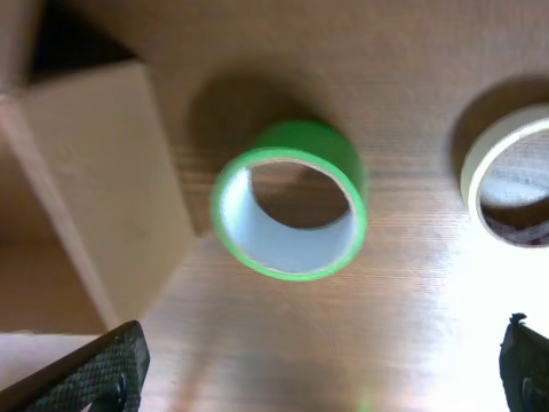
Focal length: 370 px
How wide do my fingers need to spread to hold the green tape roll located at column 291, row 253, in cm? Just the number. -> 8.7
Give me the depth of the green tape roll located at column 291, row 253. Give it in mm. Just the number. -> 249
